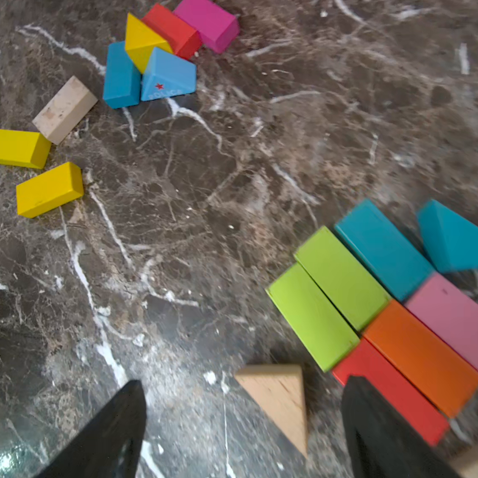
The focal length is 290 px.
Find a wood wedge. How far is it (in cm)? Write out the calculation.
Pixel: (276, 396)
Opposite edges: (268, 417), (304, 386)
Size in pixels = sqrt((304 - 268)^2 + (417 - 386)^2) = 48 px
Real size: about 2.7 cm
Distance = focal length * real size / size in pixels = 290 * 2.7 / 48 = 16.3 cm
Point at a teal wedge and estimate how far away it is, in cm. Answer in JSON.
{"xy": [456, 242], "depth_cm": 16.6}
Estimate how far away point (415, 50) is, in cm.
22.9
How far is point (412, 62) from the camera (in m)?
0.23
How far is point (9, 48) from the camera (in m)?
0.34
